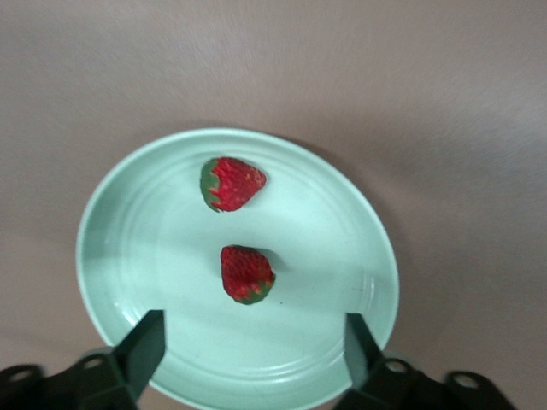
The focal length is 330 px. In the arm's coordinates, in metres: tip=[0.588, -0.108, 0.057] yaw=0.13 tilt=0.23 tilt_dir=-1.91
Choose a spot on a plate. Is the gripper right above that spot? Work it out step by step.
Plate: at (129, 214)
Where the gripper would land: (265, 294)
Gap right in the image: about -0.088 m
Gap up in the image: about 0.045 m
Image right, in the arm's axes = (cos(yaw), sin(yaw)) = (cos(0.13), sin(0.13)) = (0.992, 0.130)
Image up, in the arm's axes = (-sin(yaw), cos(yaw)) = (-0.130, 0.992)
Move = gap right * image right + gap up * image up = -0.088 * (0.992, 0.130) + 0.045 * (-0.130, 0.992) = (-0.093, 0.033) m
Target = tip + move = (0.588, -0.108) + (-0.093, 0.033) = (0.495, -0.075) m
Distance to move = sqrt((-0.093)^2 + 0.033^2) = 0.099 m
Lined up (within 0.02 m)? 0.099 >= 0.02, so no
